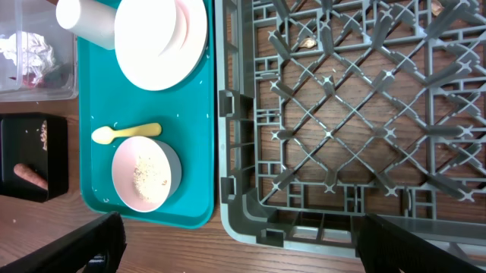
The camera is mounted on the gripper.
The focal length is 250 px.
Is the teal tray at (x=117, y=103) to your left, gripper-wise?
Yes
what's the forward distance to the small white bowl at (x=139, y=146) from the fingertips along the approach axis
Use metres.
0.282 m
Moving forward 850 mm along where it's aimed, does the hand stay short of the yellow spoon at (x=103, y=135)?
No
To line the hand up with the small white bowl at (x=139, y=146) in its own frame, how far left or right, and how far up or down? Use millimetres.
Left 166 mm, down 111 mm
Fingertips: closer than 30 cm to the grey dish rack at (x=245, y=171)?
Yes
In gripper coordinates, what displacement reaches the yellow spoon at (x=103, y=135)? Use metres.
Left 0.257 m, down 0.118 m, forward 0.340 m
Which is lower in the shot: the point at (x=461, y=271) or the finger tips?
The point at (x=461, y=271)
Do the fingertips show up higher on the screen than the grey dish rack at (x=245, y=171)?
No
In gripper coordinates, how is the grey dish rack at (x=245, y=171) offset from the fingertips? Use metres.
Right 0.005 m, down 0.102 m, forward 0.196 m
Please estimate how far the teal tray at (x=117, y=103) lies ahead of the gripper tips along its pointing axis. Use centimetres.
37.1 cm
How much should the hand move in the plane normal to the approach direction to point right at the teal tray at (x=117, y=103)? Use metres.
Left 0.234 m, down 0.066 m
